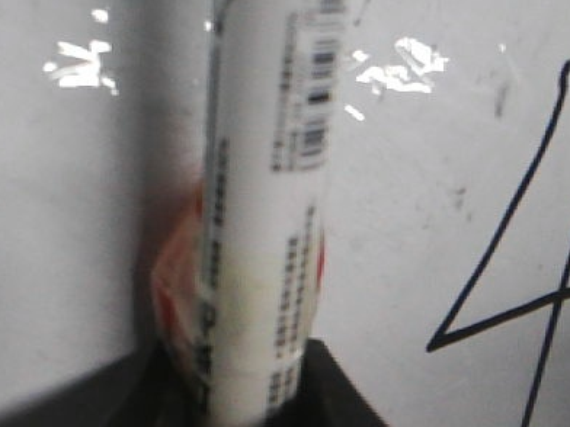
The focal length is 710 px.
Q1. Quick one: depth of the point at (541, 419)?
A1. 184 mm

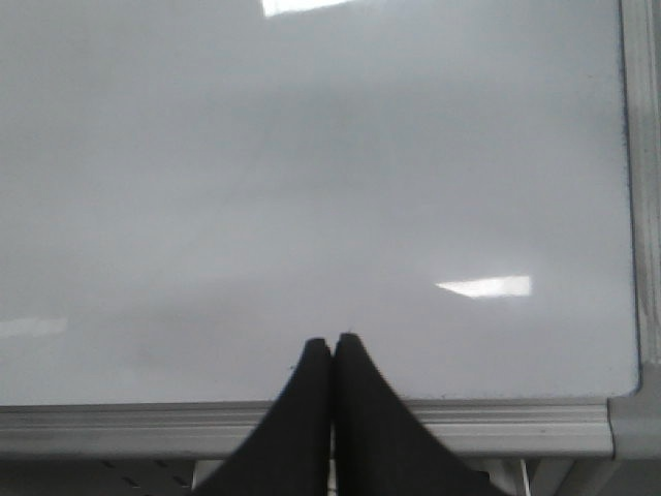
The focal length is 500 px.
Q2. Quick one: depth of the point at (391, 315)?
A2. 182 mm

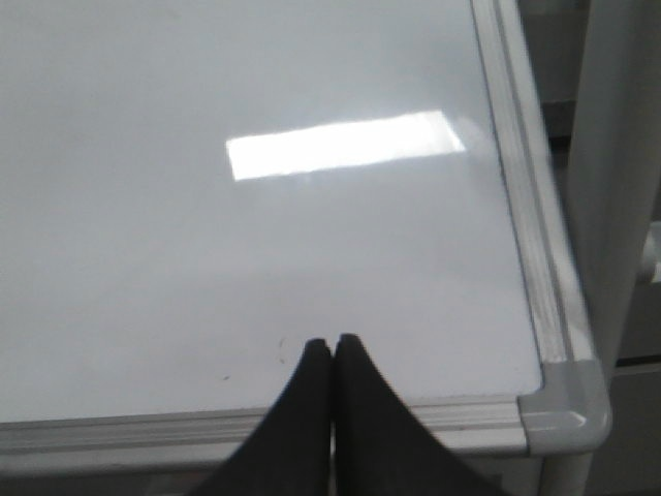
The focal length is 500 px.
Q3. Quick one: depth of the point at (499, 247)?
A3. 207 mm

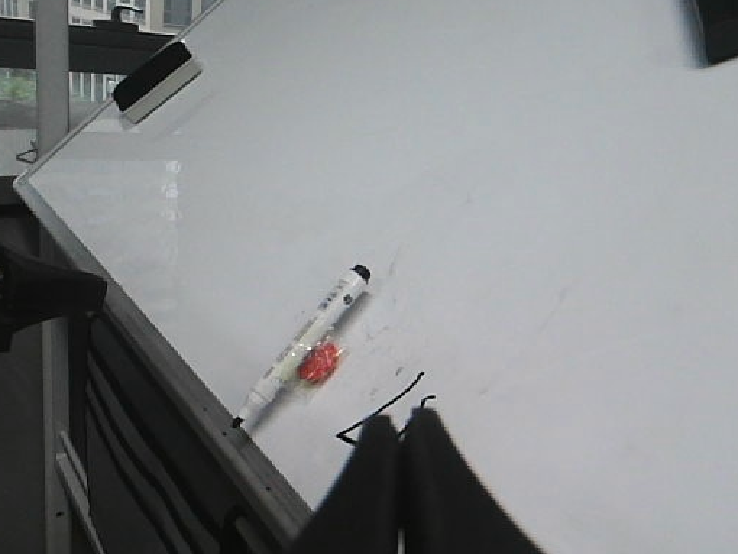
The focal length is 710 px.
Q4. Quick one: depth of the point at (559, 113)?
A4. 492 mm

